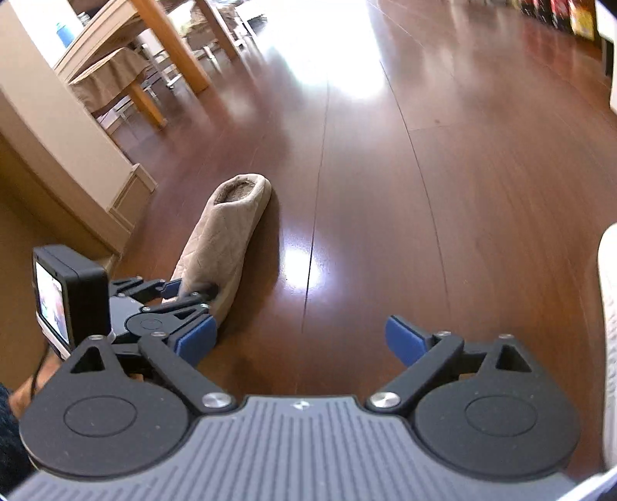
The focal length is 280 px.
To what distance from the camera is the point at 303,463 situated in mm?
40

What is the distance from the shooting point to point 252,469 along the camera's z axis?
0.04 metres

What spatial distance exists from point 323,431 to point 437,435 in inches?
0.91

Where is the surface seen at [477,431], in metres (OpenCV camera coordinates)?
(0.036, 0.036, 0.040)

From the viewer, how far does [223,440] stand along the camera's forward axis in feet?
0.15

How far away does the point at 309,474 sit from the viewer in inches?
1.48

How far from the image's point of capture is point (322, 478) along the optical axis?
0.04 meters

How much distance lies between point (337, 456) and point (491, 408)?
1.41 inches

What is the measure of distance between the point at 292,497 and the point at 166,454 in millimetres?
24

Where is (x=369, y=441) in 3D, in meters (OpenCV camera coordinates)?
(0.014, 0.037, 0.045)

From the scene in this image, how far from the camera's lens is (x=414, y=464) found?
0.123 ft

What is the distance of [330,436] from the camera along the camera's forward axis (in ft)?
0.15

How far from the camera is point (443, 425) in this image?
0.04 meters

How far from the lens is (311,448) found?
44 millimetres

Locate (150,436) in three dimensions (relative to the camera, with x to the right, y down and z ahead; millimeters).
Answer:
(-28, 35, 40)
